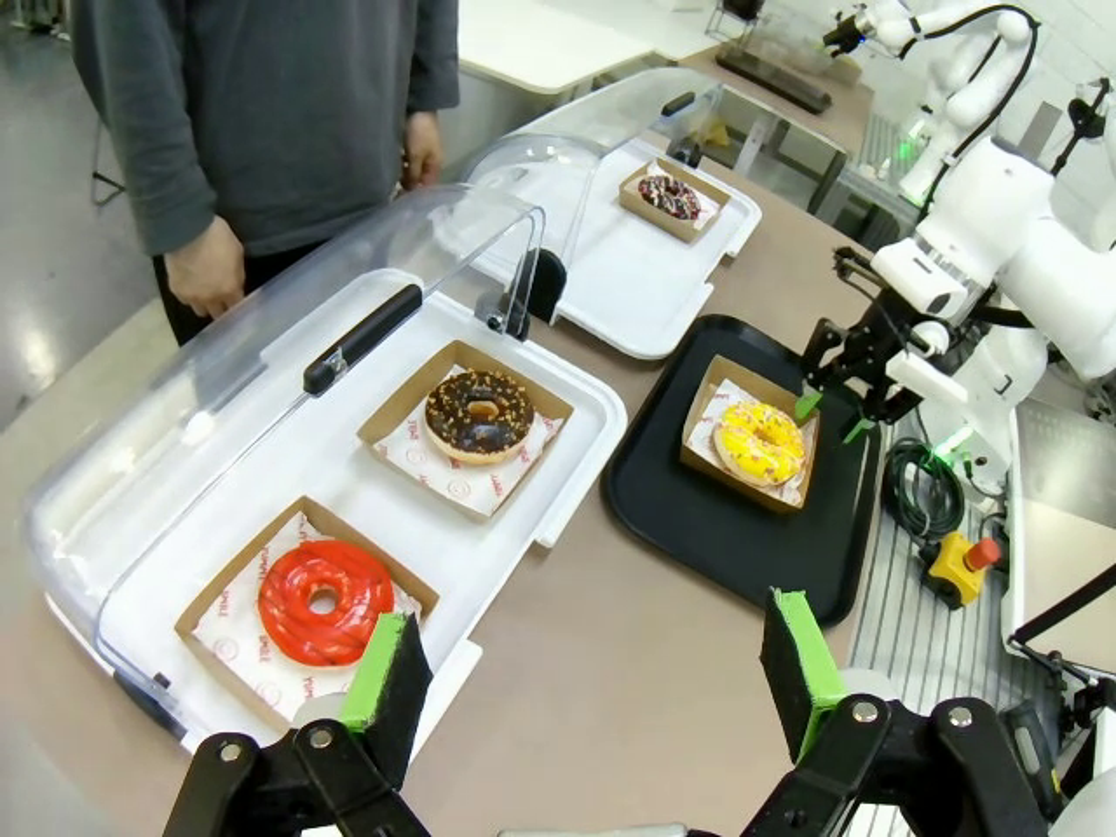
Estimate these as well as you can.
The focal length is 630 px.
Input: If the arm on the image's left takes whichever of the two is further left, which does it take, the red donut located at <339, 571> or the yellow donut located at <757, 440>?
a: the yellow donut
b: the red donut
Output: b: the red donut
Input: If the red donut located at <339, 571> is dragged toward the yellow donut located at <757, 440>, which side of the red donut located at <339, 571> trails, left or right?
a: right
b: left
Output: b: left
